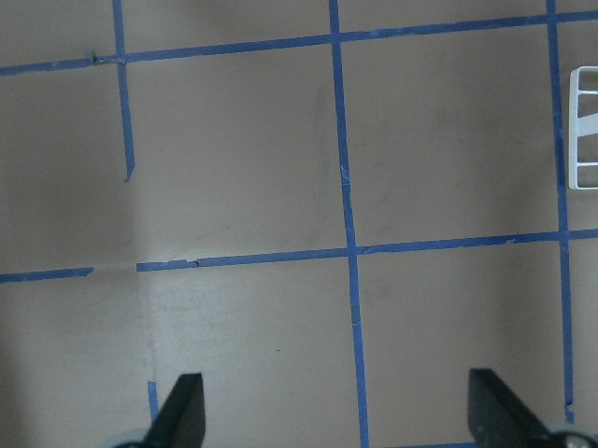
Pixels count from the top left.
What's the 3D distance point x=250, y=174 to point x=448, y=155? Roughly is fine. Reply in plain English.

Measured in 3D, the distance from point x=250, y=174 to point x=448, y=155 is 223 millimeters.

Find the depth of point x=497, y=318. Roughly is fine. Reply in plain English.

In this image, the depth of point x=497, y=318 is roughly 494 millimeters.

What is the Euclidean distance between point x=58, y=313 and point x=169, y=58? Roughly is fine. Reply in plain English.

The actual distance between point x=58, y=313 and point x=169, y=58 is close to 324 millimeters.

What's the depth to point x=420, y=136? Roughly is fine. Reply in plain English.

The camera sees point x=420, y=136 at a depth of 484 millimeters.

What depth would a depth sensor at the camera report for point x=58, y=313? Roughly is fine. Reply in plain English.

Along the camera's viewing axis, point x=58, y=313 is 512 millimeters out.

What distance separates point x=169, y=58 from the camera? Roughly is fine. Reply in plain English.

Point x=169, y=58 is at a depth of 487 millimeters.

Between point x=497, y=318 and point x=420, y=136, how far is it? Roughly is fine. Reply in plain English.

A string stretched from point x=420, y=136 to point x=497, y=318 would measure 225 millimeters.

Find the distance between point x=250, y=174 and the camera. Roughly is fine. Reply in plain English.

The estimated depth of point x=250, y=174 from the camera is 493 millimeters.

